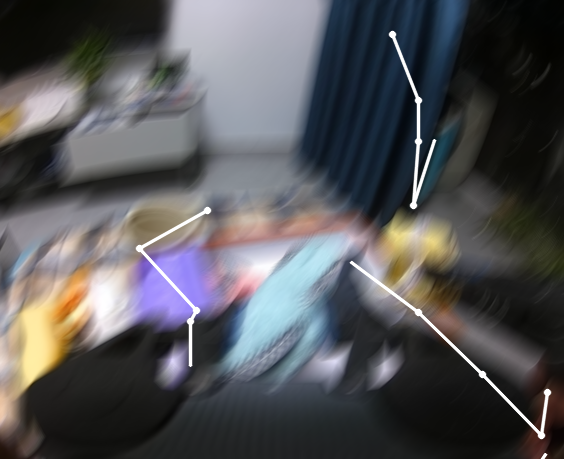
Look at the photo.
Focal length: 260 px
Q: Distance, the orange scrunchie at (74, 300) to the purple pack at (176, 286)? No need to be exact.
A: around 16 cm
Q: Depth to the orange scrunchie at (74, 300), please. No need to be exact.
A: around 23 cm
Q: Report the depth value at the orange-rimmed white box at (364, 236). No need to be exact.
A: around 39 cm
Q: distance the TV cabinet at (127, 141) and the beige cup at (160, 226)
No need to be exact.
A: around 93 cm
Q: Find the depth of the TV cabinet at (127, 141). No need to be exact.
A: around 94 cm
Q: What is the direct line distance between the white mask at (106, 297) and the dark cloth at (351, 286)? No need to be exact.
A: around 27 cm
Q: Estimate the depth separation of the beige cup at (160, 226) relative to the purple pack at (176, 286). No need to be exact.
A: around 9 cm
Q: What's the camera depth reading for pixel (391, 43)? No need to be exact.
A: around 83 cm
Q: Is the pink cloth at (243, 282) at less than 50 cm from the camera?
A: yes
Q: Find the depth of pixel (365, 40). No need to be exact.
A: around 95 cm
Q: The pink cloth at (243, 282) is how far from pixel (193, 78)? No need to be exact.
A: around 151 cm
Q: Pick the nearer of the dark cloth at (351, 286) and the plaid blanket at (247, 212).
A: the dark cloth
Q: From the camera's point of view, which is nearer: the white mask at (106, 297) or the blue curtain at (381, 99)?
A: the white mask
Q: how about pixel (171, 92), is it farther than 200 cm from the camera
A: no
